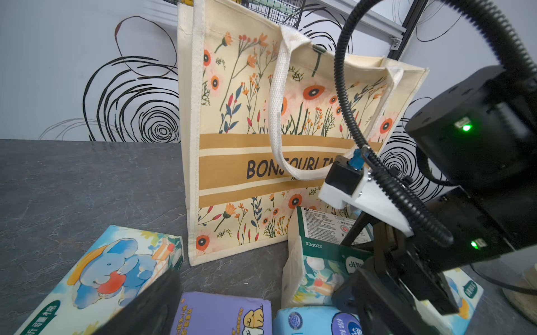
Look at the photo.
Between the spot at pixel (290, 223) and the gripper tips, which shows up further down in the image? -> the gripper tips
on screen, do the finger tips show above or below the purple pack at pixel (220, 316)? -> above
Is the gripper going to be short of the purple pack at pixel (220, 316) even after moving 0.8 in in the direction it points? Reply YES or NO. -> YES
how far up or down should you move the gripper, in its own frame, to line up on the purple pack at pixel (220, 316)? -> down: 4.6 in
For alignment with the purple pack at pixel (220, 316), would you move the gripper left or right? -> left
